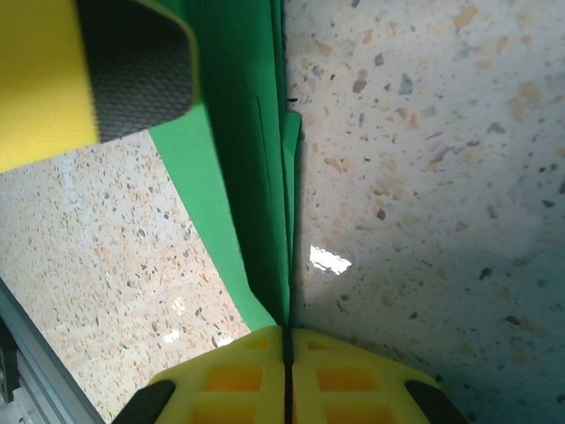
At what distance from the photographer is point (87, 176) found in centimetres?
16.0

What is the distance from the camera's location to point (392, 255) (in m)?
0.07

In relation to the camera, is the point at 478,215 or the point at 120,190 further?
the point at 120,190

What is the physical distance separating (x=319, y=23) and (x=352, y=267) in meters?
0.06

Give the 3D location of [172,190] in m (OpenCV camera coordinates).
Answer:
(-0.038, -0.009, 0.119)

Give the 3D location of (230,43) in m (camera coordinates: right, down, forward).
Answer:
(-0.012, -0.039, 0.078)

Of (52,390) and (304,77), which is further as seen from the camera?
(52,390)

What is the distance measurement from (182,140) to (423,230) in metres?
0.06

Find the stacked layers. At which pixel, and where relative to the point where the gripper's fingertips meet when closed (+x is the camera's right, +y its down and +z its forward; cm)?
(256, 176), offset (-0.8, -4.4, -0.9)

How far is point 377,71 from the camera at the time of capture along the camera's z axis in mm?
69

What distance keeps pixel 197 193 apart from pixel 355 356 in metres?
0.05

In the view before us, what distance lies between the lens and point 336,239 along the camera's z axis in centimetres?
8.1

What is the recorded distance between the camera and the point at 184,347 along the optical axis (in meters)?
0.13

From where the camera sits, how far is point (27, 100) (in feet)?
0.21

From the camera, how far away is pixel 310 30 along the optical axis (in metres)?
0.08

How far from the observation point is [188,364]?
0.07 metres

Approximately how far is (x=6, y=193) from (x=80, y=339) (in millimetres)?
133

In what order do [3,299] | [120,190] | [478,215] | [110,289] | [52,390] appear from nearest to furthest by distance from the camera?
[478,215] < [120,190] < [110,289] < [52,390] < [3,299]
